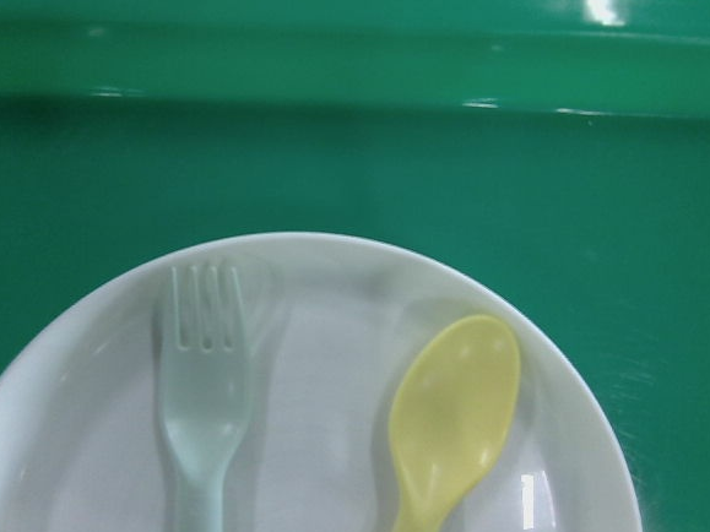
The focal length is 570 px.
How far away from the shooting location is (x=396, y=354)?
0.538 feet

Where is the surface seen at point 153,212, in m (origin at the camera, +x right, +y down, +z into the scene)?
(-0.059, -0.016, 0.165)

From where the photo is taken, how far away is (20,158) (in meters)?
0.16

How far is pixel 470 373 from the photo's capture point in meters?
0.16

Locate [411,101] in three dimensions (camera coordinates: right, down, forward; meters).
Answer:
(0.016, -0.048, 0.166)

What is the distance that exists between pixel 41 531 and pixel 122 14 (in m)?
0.14

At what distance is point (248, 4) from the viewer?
0.14 meters

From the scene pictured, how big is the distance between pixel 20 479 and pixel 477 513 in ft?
0.42

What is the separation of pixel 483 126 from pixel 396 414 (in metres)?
0.09

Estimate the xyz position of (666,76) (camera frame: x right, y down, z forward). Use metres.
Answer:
(0.086, -0.052, 0.159)

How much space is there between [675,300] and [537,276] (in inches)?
1.69

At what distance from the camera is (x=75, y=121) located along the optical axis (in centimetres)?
16.3

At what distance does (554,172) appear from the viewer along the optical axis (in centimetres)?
17.2

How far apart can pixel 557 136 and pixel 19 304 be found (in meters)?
0.17

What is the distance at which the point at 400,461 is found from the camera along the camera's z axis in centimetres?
16.1

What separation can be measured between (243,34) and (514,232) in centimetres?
9.4

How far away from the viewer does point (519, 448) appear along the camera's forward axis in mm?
163

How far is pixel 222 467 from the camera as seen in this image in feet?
0.52
